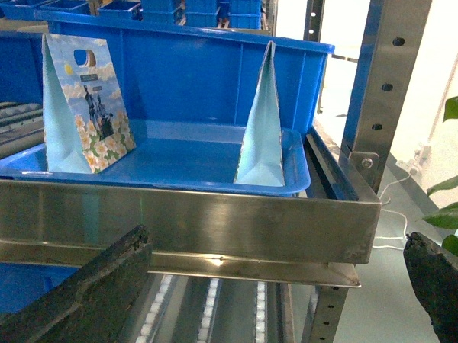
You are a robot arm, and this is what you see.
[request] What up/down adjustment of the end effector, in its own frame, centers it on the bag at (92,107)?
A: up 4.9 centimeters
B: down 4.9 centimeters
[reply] B
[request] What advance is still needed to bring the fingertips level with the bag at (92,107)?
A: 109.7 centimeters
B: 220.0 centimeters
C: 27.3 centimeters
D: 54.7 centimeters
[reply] C
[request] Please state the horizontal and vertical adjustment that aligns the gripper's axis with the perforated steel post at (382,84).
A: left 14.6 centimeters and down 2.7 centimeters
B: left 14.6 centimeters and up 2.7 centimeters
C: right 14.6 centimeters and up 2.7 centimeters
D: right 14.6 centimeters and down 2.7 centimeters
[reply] D
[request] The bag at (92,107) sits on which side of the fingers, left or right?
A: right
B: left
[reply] B
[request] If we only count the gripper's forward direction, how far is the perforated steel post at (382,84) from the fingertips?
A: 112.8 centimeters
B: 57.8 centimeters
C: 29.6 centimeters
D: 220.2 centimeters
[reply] C
